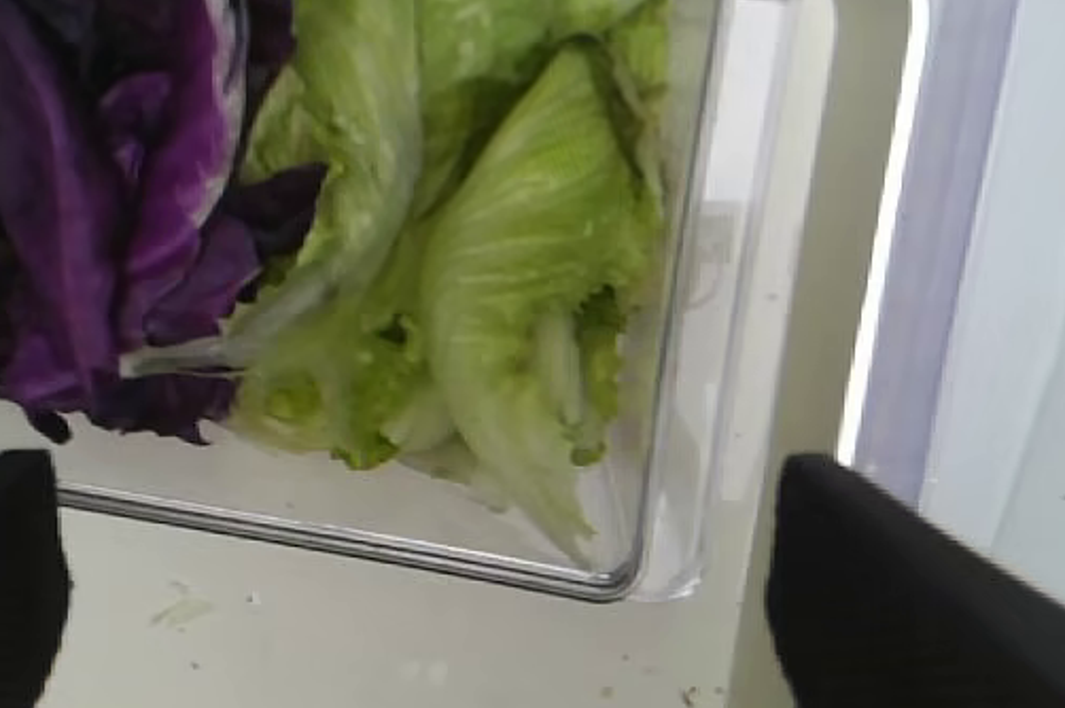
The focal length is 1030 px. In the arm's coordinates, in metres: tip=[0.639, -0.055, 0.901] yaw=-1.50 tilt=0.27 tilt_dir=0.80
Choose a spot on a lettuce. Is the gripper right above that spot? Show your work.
Lettuce: at (476, 193)
Where the gripper would land: (490, 345)
Gap right in the image ≈ -0.003 m
Gap up in the image ≈ 0.029 m
Image right, in the arm's axes = (cos(yaw), sin(yaw)) = (cos(-1.50), sin(-1.50)) = (0.071, -0.997)
Image up, in the arm's axes = (-sin(yaw), cos(yaw)) = (0.997, 0.071)
Move = gap right * image right + gap up * image up = -0.003 * (0.071, -0.997) + 0.029 * (0.997, 0.071) = (0.029, 0.005) m
New position = tip + move = (0.639, -0.055) + (0.029, 0.005) = (0.668, -0.050) m
Length of the move = sqrt(0.029^2 + 0.005^2) = 0.029 m
Lined up (within 0.02 m)? 0.029 >= 0.02, so no
